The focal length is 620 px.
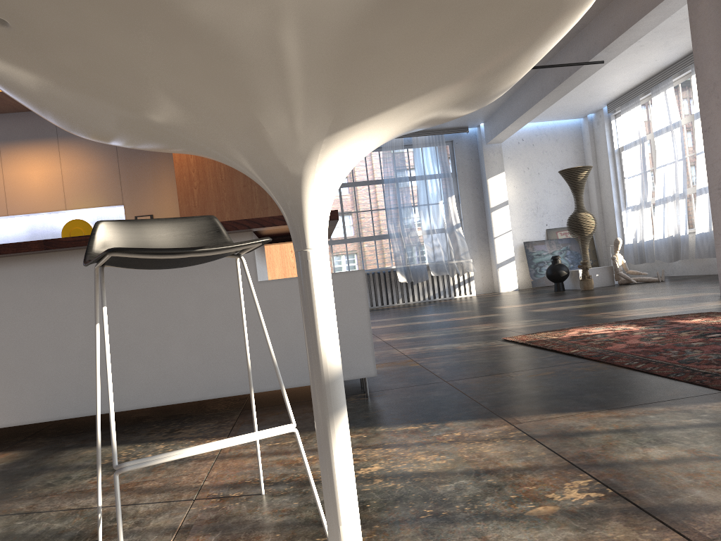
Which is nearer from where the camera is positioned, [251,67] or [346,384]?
[251,67]

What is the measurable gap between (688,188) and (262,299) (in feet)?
36.6

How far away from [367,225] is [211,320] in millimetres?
11663

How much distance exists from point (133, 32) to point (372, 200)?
46.3ft

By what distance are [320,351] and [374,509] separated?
845mm

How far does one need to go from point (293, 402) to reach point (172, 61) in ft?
9.14

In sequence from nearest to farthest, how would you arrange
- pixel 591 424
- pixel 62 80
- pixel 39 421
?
pixel 62 80
pixel 591 424
pixel 39 421

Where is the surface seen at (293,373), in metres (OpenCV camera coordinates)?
(-0.47, 0.45, 3.14)

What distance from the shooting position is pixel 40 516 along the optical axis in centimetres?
189

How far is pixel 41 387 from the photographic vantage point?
2982mm

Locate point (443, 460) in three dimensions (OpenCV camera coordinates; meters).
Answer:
(0.18, 0.56, 1.98)

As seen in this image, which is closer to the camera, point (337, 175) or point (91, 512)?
point (337, 175)

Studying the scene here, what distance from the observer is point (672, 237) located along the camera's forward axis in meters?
12.2

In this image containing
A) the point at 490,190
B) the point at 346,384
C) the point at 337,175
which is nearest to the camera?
the point at 337,175

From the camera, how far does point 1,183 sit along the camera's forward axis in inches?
215

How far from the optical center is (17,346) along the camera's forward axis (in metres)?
2.97

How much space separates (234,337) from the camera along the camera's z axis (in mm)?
3101

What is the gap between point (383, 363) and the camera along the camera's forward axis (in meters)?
4.46

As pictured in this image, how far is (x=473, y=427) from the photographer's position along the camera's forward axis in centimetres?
234

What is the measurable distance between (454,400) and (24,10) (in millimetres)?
2504

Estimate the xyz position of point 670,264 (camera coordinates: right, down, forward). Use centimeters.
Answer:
(579, -40, 1272)

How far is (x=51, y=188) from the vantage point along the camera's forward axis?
5504 millimetres

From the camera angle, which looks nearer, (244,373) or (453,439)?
(453,439)
